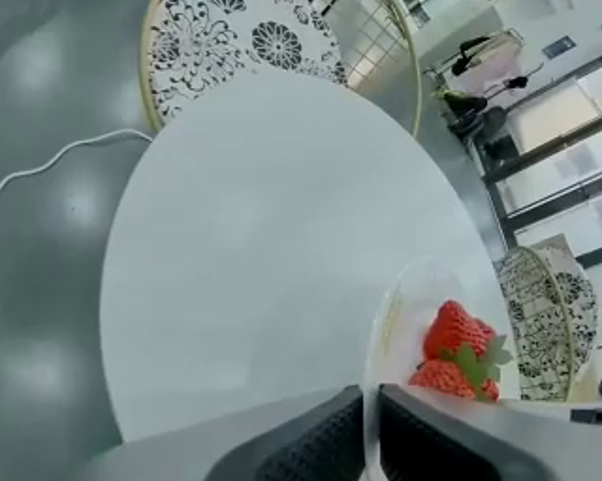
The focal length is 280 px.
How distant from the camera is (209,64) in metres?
0.39

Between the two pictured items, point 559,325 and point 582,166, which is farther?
point 582,166

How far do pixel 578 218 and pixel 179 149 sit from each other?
4.00 metres

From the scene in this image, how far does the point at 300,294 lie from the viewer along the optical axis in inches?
6.39

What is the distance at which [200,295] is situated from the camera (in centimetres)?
12.8

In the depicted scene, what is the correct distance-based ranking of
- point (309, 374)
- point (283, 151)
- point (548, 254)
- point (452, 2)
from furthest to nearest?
point (452, 2), point (548, 254), point (283, 151), point (309, 374)

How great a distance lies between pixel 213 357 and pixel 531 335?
703 mm

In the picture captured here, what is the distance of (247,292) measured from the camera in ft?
0.47

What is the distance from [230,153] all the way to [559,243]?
3.03 metres

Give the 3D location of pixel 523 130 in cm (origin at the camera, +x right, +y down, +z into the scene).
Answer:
(310.4, -165.4, 315.0)

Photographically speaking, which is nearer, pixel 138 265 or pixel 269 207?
pixel 138 265

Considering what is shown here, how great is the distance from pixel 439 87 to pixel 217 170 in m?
4.58

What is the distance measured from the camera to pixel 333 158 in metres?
0.23

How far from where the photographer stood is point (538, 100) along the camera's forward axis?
118.17 inches

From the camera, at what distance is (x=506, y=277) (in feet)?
2.06

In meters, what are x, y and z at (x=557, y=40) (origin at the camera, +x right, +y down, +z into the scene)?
(3.454, -2.994, 2.537)

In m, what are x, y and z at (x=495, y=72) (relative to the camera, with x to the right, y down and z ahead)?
(2.554, -2.403, 3.015)

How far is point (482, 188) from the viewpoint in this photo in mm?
3425

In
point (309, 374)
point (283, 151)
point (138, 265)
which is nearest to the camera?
point (138, 265)

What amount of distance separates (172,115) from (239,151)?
23.3cm

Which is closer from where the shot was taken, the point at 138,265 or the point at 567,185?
the point at 138,265

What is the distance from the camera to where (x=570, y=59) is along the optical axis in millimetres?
2493

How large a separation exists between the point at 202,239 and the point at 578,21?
5.45m
